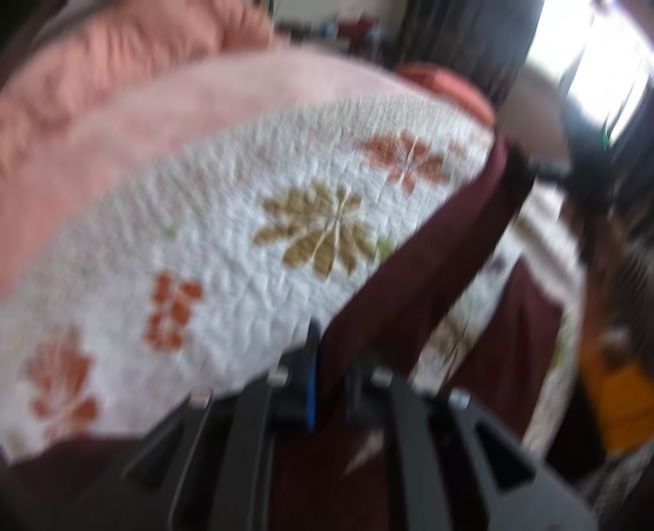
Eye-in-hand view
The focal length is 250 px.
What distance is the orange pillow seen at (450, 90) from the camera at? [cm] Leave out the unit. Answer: 98.4
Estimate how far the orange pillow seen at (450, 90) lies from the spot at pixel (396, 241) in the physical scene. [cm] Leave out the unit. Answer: 129.1
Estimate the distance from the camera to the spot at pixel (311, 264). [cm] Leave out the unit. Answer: 26.4
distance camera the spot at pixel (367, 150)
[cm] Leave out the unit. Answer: 39.8
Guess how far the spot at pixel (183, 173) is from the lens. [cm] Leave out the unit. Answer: 31.0
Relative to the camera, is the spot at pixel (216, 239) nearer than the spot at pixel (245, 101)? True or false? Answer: True.
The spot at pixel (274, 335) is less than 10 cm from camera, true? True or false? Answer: False.
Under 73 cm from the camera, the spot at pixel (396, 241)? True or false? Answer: True.
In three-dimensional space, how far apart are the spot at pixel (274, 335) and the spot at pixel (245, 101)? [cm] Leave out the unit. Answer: 52.5
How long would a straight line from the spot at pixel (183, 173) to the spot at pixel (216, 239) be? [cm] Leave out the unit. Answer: 15.0
